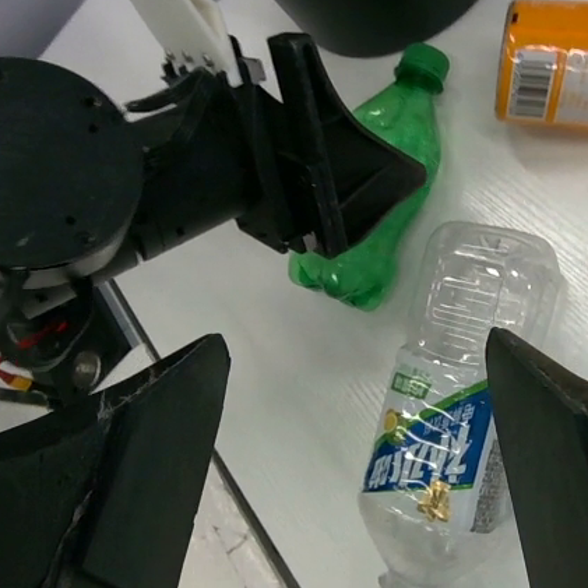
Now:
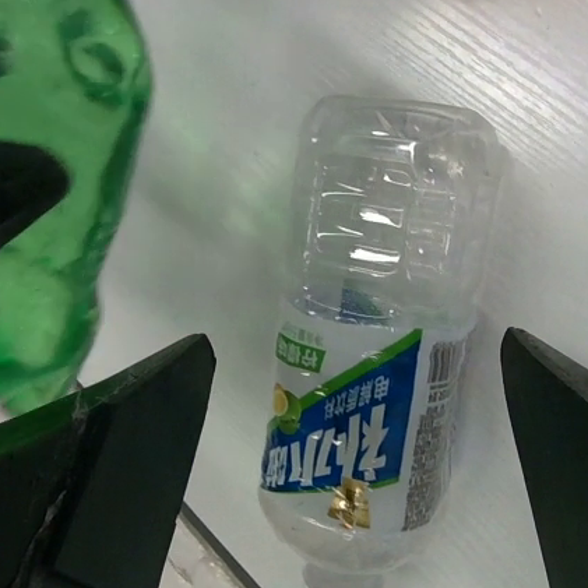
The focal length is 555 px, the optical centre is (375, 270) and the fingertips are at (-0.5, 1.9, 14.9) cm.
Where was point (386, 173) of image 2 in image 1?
[484, 271]
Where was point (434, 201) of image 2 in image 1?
[515, 291]
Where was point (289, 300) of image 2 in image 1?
[407, 349]
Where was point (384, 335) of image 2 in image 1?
[473, 376]
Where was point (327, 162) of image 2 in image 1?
[446, 260]
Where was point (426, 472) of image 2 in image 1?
[493, 487]
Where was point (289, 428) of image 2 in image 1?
[395, 440]
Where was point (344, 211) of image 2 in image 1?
[454, 292]
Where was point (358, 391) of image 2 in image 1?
[451, 414]
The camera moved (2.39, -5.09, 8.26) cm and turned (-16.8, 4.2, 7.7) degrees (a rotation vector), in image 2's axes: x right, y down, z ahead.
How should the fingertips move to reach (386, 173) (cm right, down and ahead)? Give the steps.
In image 1: (484, 271)
Lens distortion: small
With the camera's turn undone = (484, 271) rotated by (16.8, -4.2, -7.7) degrees = (434, 92)
Parallax in y = 92 - 173 = -81 px
Pixels from centre = 92 - 270 = -178 px
Depth = (focal length × move down - pixels from centre × move ahead) / parallax = (555 × (-5.09) - (-178) × 8.26) / (-81) = (-2824.95 - (-1470.28)) / (-81) = -1354.67 / (-81) = 16.7 cm
Right of the camera = (x - centre x) × depth / focal length = (386 - 375) × 16.7 / 555 = 0.3 cm
Down from the camera = (y - centre y) × depth / focal length = (173 - 270) × 16.7 / 555 = -2.9 cm
From the fingertips = (right, down, depth) - fingertips = (0.3, -2.9, 16.7) - (-0.5, 1.9, 14.9) = (0.8, -4.8, 1.8) cm
If I closed now, would that point be between the fingertips? no
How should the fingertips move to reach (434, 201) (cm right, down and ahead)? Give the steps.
In image 1: (515, 291)
Lens distortion: small
With the camera's turn undone = (515, 291) rotated by (16.8, -4.2, -7.7) degrees = (467, 110)
Parallax in y = 110 - 201 = -91 px
Pixels from centre = 110 - 270 = -160 px
Depth = (focal length × move down - pixels from centre × move ahead) / parallax = (555 × (-5.09) - (-160) × 8.26) / (-91) = (-2824.95 - (-1321.6)) / (-91) = -1503.35 / (-91) = 16.5 cm
Right of the camera = (x - centre x) × depth / focal length = (434 - 375) × 16.5 / 555 = 1.8 cm
Down from the camera = (y - centre y) × depth / focal length = (201 - 270) × 16.5 / 555 = -2.1 cm
From the fingertips = (right, down, depth) - fingertips = (1.8, -2.1, 16.5) - (-0.5, 1.9, 14.9) = (2.3, -4.0, 1.6) cm
If I closed now, would that point be between the fingertips? no
